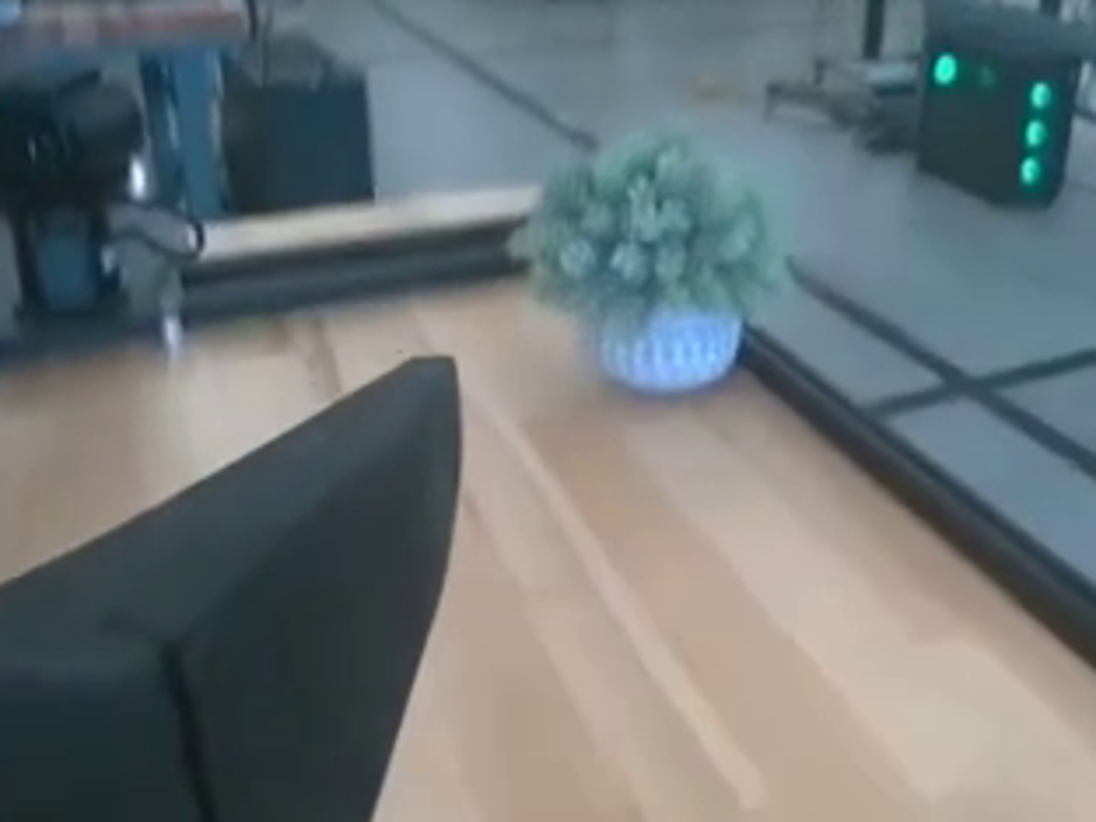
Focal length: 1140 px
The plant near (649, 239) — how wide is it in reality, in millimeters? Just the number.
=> 97
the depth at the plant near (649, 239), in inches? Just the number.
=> 23.6
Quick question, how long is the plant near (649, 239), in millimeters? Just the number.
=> 145
